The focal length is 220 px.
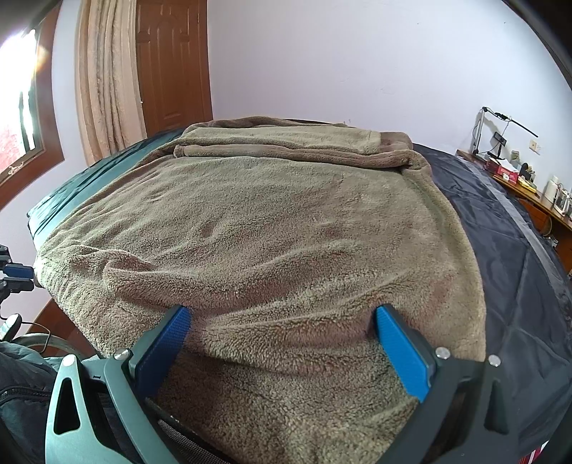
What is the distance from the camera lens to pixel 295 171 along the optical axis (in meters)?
0.228

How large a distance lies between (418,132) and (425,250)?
171.1 cm

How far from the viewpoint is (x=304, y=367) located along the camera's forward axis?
87mm

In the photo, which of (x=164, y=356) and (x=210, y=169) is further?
(x=210, y=169)

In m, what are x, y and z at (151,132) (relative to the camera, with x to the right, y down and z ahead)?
(-1.008, -0.880, 1.324)

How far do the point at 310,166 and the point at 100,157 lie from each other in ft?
4.217

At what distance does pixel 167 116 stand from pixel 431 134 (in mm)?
2095

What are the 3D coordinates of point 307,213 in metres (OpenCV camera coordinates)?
(0.020, -0.026, 0.172)

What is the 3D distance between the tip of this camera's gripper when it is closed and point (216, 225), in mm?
81

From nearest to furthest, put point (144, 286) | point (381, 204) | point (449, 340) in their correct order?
point (449, 340) → point (144, 286) → point (381, 204)

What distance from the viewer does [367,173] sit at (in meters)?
0.238

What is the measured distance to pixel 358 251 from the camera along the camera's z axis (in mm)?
140

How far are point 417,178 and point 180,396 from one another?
0.973 ft

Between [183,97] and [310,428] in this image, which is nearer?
[310,428]

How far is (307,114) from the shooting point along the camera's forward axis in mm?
1561

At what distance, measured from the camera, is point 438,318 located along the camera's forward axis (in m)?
0.096

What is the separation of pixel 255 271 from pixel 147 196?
0.560ft

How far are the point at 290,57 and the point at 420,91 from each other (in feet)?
3.392

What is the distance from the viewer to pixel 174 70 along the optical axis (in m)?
1.239

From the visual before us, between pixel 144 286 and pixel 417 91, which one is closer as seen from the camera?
pixel 144 286

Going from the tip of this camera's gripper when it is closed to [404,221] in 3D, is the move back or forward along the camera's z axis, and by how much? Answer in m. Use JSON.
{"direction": "forward", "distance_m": 0.037}

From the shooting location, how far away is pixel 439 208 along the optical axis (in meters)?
0.176

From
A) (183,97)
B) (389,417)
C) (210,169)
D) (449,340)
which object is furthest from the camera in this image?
(183,97)

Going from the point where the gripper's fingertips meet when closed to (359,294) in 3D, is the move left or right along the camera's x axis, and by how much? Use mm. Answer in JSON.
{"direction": "right", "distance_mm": 41}

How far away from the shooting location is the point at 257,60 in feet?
4.465

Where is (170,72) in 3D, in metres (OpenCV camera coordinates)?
(-0.912, -1.431, 1.219)

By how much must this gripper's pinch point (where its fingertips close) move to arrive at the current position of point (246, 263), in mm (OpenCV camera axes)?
(-22, -26, 3)
